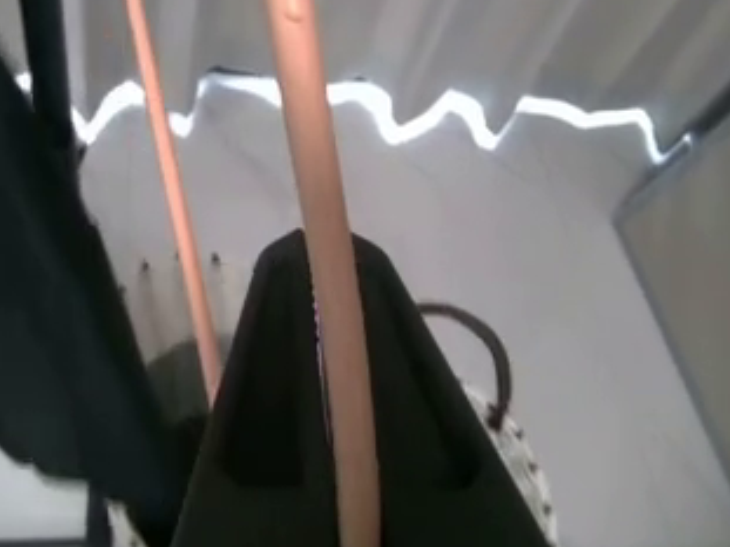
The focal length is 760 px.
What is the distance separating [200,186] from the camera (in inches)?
53.39

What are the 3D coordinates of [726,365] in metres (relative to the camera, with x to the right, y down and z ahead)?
(0.594, 0.152, 1.360)

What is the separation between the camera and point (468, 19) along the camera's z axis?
1.407 meters

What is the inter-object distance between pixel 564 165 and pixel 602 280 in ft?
0.881

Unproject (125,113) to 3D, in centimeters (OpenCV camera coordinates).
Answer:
(-44.9, -30.1, 138.1)

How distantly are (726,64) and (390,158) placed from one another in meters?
0.657

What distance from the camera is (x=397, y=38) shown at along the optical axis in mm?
1437

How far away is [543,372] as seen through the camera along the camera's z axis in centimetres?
135.3

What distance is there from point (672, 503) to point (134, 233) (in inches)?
38.61

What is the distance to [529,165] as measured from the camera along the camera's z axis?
159.2cm

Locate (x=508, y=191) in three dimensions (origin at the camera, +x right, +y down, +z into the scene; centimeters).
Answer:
(27.3, -16.2, 154.3)

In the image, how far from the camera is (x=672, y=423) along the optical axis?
136.6 centimetres

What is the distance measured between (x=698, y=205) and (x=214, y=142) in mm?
871

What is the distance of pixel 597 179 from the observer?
1622mm

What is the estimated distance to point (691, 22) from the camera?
151.6cm

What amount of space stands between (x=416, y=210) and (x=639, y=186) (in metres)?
0.496

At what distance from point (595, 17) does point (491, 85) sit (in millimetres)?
219

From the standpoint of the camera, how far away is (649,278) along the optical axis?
59.48 inches
